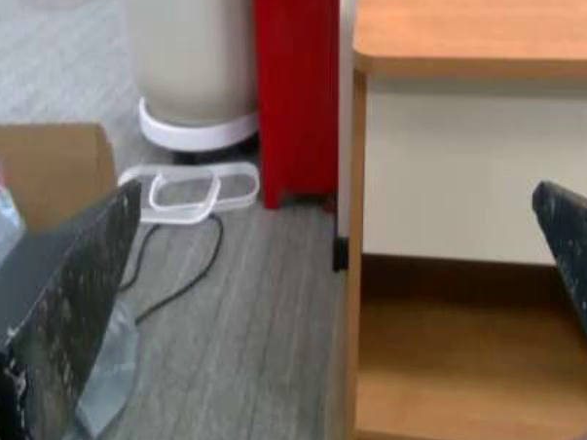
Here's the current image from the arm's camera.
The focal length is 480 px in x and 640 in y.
<question>Do you have the table in sight?</question>
<answer>yes</answer>
<question>Report the depth value at point (247, 428). [centimetres] Number only.</question>
<answer>68.8</answer>
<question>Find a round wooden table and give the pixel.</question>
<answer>no round wooden table in view</answer>
<question>Is point (263, 212) out past 200 cm from the camera?</question>
<answer>no</answer>
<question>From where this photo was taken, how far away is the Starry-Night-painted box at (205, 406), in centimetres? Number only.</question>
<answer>not found</answer>
